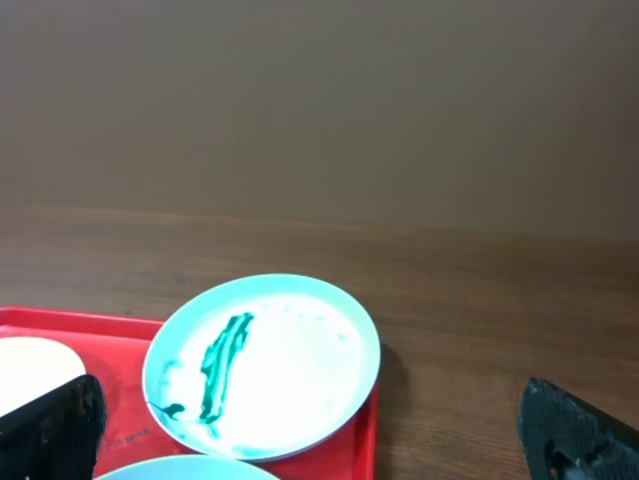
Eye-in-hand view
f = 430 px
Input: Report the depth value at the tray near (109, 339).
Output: 404 mm.
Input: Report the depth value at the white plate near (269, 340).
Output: 373 mm.
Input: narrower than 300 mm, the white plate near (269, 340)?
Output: Yep.
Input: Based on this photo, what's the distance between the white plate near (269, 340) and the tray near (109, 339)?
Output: 157 mm.
